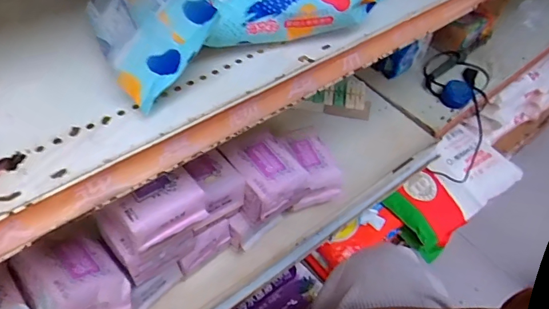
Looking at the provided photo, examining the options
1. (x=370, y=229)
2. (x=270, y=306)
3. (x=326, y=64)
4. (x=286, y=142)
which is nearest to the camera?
(x=326, y=64)

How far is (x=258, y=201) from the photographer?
1.703 ft

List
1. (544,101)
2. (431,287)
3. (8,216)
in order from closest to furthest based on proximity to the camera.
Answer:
(8,216) → (431,287) → (544,101)

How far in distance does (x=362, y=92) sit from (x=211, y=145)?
20.30 inches

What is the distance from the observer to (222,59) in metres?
0.392

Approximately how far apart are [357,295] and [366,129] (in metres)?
0.344

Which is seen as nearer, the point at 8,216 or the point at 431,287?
the point at 8,216

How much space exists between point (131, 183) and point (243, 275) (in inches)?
11.53

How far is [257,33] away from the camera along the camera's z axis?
375mm

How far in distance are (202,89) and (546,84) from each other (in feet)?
3.988

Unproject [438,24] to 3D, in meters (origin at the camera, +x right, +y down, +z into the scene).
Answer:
(0.185, -0.146, 0.496)

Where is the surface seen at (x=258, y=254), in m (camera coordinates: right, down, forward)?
(-0.022, 0.135, 0.591)

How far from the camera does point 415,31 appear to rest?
473mm

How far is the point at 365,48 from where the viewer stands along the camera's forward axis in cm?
43.4

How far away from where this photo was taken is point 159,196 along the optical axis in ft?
1.356

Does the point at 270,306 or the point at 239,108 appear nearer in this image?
the point at 239,108

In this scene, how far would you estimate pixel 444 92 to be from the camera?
82.7cm

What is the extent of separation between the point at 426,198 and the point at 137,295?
2.229ft

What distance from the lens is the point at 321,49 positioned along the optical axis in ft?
1.361

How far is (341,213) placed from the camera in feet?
2.136

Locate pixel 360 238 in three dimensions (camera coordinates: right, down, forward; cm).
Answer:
(17.6, 17.3, 89.7)

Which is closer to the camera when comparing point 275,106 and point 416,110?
point 275,106

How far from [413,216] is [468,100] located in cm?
28.0
